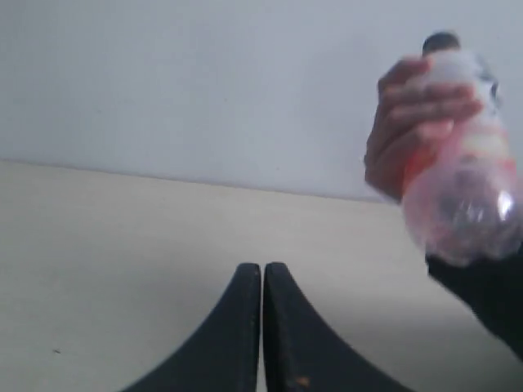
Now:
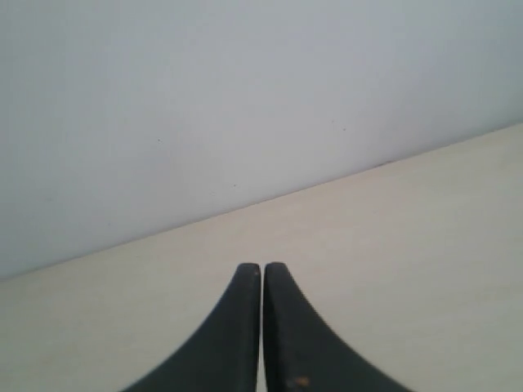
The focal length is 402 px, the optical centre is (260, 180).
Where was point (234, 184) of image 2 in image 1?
[279, 168]
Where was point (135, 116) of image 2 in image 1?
[213, 70]
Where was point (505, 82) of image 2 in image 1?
out of view
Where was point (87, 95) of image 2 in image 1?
[176, 32]
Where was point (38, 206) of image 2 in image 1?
[88, 114]
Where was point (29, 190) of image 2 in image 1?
[85, 96]
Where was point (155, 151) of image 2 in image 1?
[218, 109]
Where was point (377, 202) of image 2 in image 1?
[410, 249]
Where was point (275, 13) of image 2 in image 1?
[397, 28]
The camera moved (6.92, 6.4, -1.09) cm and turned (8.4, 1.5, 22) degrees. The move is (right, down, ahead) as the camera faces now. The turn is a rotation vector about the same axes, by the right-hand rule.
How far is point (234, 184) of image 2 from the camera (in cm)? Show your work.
Same point in image 1: (279, 168)
Lens distortion: small
With the camera's turn undone = (279, 168) rotated by (-8.4, -1.5, -22) degrees = (274, 221)
Parallax in x = 274 - 234 = 40 px
Pixels from centre = 274 - 260 = 14 px
Depth = (focal length * move right - pixels from centre * move ahead) / parallax = (402 * 6.92 - 14 * (-1.09)) / 40 = (2781.84 - (-15.26)) / 40 = 2797.1 / 40 = 69.9 cm
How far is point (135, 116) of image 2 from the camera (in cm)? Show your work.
Same point in image 1: (213, 70)
Lens distortion: small
With the camera's turn undone = (213, 70) rotated by (-8.4, -1.5, -22) degrees = (178, 156)
Parallax in x = 178 - 135 = 43 px
Pixels from centre = 178 - 260 = -82 px
Depth = (focal length * move right - pixels from centre * move ahead) / parallax = (402 * 6.92 - (-82) * (-1.09)) / 43 = (2781.84 - 89.38) / 43 = 2692.46 / 43 = 62.6 cm
